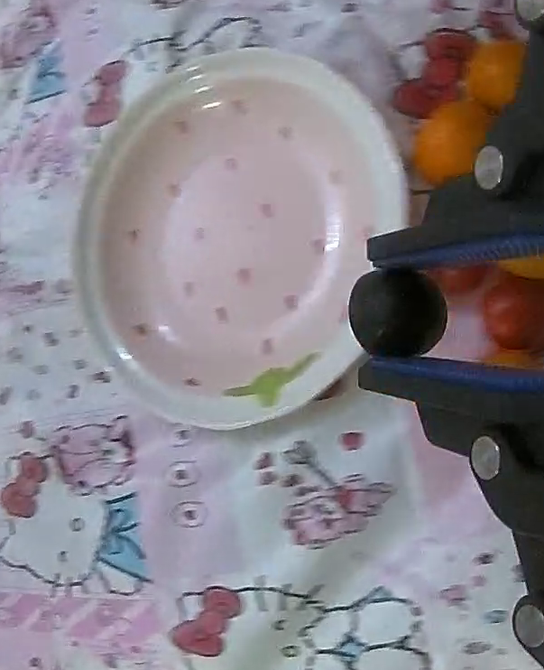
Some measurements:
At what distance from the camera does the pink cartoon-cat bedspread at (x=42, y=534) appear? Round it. 33 cm
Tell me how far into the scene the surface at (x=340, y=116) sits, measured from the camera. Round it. 25 cm
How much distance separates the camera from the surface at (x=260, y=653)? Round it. 25 cm
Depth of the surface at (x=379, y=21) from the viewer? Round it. 26 cm
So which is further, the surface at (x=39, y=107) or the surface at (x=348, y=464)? The surface at (x=39, y=107)
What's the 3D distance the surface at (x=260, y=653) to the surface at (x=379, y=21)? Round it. 33 cm
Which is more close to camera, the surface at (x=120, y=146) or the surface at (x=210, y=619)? The surface at (x=210, y=619)
